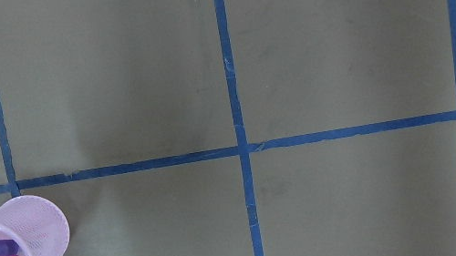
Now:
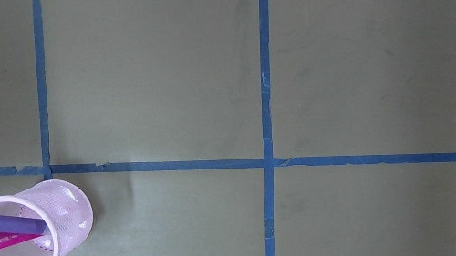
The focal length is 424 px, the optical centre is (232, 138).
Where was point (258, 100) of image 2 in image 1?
[224, 86]
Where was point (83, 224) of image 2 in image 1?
[59, 238]
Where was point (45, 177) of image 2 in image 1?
[12, 194]
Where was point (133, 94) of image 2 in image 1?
[93, 96]
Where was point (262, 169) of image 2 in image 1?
[237, 157]
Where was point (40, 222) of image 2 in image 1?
[12, 243]
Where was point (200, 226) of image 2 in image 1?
[181, 223]
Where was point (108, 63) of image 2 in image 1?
[63, 67]
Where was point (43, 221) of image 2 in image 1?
[14, 242]
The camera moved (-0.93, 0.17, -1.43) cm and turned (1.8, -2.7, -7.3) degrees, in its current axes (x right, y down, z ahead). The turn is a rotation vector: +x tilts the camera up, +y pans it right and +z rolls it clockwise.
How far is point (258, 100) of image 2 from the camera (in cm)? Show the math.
In image 1: (224, 86)
Lens distortion: small
Without the rotation = (224, 86) rotated by (-1.8, 2.7, 7.3) degrees = (250, 100)
Disparity in x = 250 - 258 = -8 px, too small to triangulate
Depth ≈ 45.9 cm
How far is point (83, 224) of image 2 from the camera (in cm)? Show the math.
In image 1: (59, 238)
Lens distortion: small
Without the rotation = (59, 238) rotated by (-1.8, 2.7, 7.3) degrees = (69, 229)
Disparity in x = 69 - 83 = -14 px
Pixels from centre = 69 - 232 = -163 px
Depth = (focal length × move right - pixels from centre × move ahead) / disparity = (424 × (-0.93) - (-163) × (-1.43)) / (-14) = (-394.32 - 233.09) / (-14) = -627.41 / (-14) = 44.8 cm
